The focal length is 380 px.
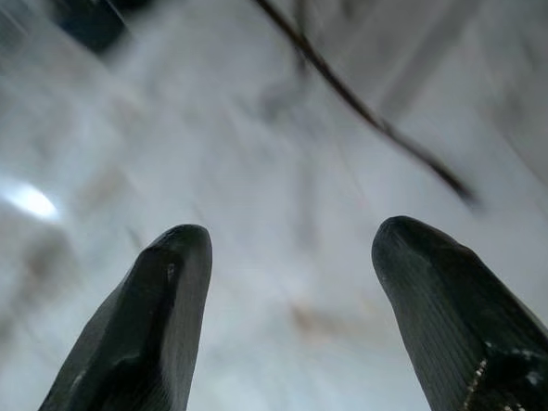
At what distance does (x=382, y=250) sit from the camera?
3.89 inches

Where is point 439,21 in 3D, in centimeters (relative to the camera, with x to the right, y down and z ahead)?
(38.9, -43.0, 89.3)

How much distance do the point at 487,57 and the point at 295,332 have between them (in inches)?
29.81

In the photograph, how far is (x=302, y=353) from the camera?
810mm

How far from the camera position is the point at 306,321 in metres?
0.832

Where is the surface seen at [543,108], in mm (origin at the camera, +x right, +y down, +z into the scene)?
(587, -212, 830)

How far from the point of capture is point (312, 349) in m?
0.805

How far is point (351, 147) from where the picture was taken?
0.925m

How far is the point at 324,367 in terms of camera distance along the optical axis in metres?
0.781

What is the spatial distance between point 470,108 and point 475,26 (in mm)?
185

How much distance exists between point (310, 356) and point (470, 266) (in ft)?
2.610

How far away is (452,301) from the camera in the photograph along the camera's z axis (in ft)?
0.211

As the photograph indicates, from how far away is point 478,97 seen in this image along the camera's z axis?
2.861 feet

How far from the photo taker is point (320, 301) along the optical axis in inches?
32.85

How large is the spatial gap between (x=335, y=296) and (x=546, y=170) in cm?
51.9

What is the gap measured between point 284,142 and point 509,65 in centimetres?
53.5

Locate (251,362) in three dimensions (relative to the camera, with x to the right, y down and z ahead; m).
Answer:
(-0.050, 0.356, 0.852)

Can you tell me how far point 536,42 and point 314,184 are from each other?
0.567 metres
